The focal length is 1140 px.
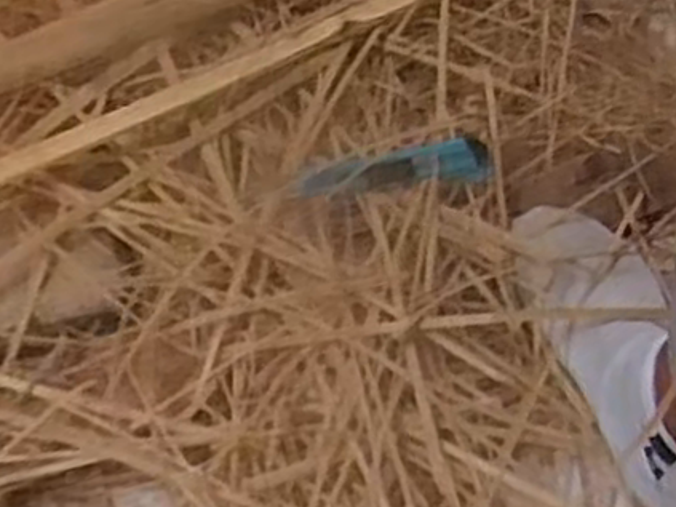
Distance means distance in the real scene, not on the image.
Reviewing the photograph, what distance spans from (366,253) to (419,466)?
154 millimetres

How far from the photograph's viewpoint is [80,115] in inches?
36.14

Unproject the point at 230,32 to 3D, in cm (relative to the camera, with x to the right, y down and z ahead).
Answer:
(-8.4, -17.6, 92.9)

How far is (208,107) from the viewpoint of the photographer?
897 mm

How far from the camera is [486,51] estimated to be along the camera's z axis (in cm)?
90.1

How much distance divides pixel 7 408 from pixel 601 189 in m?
0.45

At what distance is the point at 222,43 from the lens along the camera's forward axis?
0.93m

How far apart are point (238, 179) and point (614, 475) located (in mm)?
352

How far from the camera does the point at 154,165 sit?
0.89 metres

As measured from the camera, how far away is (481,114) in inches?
34.03

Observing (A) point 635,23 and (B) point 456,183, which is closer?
(B) point 456,183

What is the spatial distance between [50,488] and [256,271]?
0.21m

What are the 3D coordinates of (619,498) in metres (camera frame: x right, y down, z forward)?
(0.195, 0.171, 0.782)

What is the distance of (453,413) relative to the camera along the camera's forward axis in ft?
2.51

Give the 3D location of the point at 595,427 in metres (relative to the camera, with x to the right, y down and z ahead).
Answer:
(0.178, 0.121, 0.781)

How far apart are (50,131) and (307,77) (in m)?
0.20

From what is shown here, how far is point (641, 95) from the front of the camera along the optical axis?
0.88 metres

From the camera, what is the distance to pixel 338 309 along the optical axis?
794mm

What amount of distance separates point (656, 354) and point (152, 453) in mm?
343
